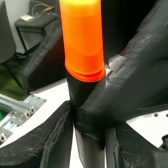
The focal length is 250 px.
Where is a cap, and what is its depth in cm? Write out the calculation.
Location: (81, 42)
Endpoints: (62, 35), (102, 33)
Apparent span = sqrt((102 - 62)**2 + (35 - 33)**2) = 40 px
True span ~ 1.5 cm
Depth = focal length * true span / apparent span = 250 * 1.5 / 40 = 9.4 cm
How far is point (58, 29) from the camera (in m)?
0.126
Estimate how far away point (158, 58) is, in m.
0.096
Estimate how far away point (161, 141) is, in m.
0.579
